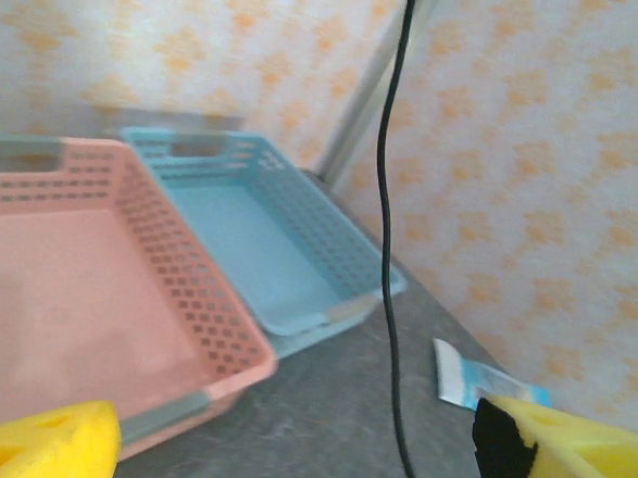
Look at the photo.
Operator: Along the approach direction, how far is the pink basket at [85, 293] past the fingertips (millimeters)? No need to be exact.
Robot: 261 mm
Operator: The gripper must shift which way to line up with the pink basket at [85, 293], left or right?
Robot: left
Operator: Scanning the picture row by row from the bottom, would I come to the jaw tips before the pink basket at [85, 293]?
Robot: yes
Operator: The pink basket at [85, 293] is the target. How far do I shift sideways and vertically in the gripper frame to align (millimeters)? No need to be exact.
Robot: left by 189 mm, down by 121 mm
